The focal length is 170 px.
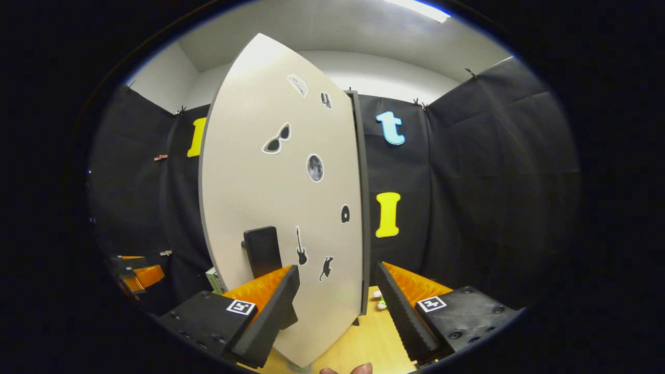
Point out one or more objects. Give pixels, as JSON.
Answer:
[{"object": "door", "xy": [283, 208]}]

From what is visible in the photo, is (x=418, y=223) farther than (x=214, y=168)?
Yes

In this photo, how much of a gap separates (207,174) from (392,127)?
3.553 ft

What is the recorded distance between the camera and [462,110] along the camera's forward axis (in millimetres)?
648

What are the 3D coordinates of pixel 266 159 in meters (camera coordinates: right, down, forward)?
(-0.076, -0.040, 0.175)

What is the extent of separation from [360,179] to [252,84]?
13.05 inches

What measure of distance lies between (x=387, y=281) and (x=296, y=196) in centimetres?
16.1

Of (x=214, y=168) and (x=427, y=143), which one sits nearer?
(x=214, y=168)

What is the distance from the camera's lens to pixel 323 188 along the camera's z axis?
0.27 meters

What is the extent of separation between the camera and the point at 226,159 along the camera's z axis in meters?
0.13

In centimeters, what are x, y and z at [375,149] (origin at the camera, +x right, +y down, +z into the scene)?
(24.9, -28.3, 94.8)

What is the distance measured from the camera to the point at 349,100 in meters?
0.40

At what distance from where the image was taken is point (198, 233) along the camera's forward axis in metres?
0.57

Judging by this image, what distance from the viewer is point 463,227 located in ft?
2.40

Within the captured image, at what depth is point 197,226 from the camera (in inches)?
22.67

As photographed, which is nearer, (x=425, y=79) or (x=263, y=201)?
(x=263, y=201)

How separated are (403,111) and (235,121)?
118.6 cm

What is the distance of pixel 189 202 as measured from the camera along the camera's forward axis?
1.857 ft
